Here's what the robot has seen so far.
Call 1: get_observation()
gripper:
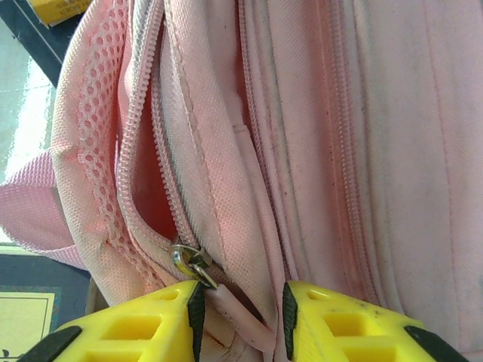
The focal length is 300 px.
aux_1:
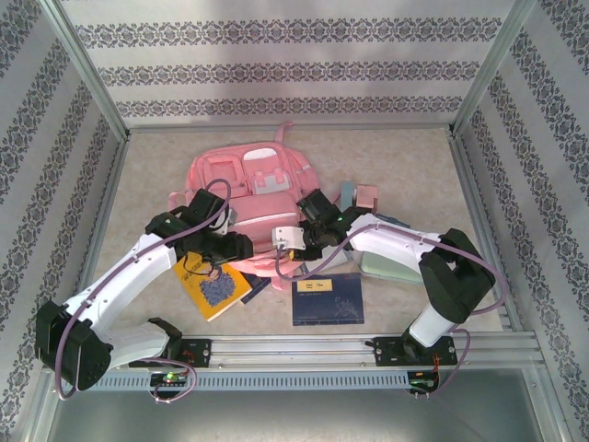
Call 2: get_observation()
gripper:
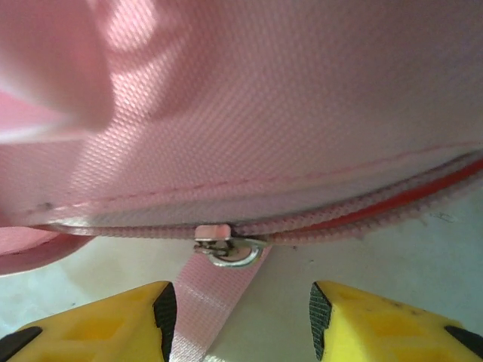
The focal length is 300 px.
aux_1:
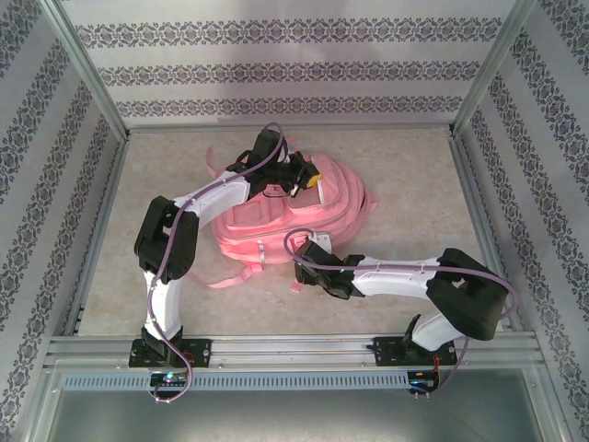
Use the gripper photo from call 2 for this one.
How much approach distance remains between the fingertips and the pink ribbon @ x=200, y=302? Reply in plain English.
Looks like 1.5 cm.
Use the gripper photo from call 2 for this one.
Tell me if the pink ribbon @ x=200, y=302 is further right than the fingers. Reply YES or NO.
NO
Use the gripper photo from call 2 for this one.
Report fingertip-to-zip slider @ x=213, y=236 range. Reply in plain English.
2.3 cm.
